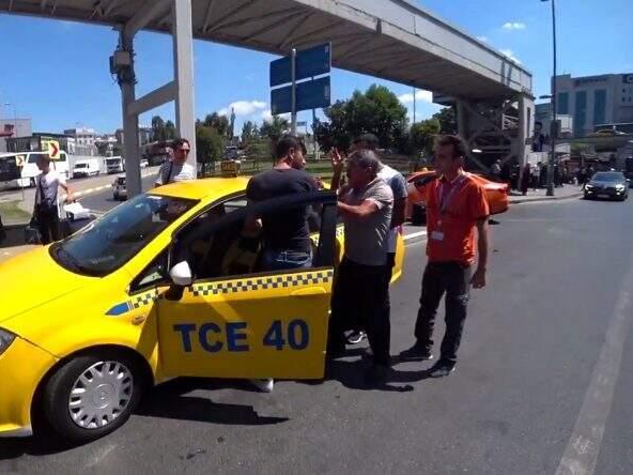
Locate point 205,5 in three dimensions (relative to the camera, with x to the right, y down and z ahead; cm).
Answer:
(-247, -517, 1106)

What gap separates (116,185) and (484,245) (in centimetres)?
2742

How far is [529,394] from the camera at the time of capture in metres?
3.46

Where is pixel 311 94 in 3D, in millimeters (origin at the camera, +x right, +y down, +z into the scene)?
(-83, -2482, 8580)

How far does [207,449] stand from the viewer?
2821mm

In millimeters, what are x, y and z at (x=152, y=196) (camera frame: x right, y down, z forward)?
(-1256, -315, 3794)

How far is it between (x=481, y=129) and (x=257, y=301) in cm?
2926

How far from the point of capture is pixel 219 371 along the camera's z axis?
10.2ft

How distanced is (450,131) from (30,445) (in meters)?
62.8

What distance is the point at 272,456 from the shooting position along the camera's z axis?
2755 mm

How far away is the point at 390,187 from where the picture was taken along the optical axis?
152 inches

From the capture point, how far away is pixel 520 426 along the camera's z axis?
9.96 feet

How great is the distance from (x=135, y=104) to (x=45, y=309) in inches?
354

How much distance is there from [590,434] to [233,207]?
8.94ft

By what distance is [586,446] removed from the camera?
2.81 metres

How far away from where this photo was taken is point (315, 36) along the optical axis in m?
14.0

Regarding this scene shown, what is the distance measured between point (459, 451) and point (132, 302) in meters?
2.07

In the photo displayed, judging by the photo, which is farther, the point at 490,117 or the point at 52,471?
the point at 490,117

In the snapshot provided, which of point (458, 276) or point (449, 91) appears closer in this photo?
point (458, 276)

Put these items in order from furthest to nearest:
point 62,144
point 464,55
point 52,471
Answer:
1. point 62,144
2. point 464,55
3. point 52,471

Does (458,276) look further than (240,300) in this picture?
Yes

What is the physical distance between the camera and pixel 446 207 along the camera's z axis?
369cm

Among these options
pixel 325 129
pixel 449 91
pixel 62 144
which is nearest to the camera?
pixel 449 91
